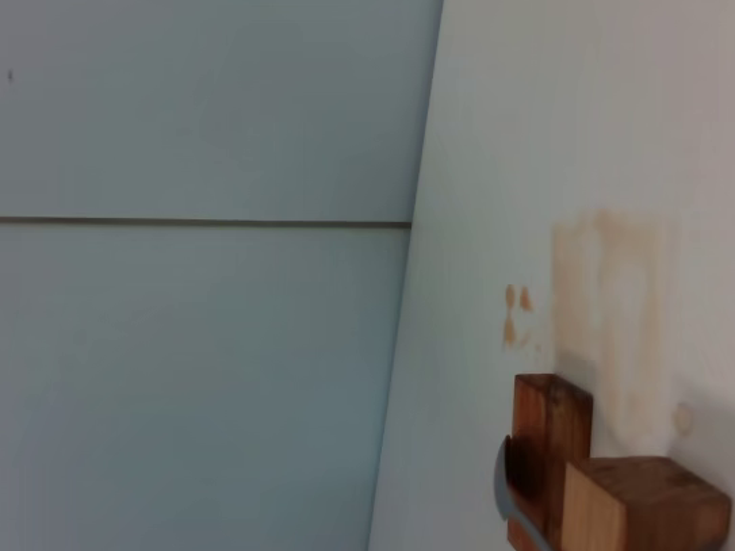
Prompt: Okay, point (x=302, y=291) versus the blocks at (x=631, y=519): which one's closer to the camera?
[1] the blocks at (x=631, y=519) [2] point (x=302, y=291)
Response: 1

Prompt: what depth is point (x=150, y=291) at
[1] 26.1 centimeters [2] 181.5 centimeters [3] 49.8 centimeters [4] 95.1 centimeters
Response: 3

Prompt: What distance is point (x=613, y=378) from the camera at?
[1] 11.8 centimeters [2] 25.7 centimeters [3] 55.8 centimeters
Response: 2

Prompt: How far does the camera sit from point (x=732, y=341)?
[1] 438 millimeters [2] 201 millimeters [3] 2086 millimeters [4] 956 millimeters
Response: 2

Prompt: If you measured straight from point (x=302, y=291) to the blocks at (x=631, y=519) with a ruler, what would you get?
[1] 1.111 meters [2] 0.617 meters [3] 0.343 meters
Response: 3

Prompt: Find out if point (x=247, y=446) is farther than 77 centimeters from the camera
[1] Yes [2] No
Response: 2

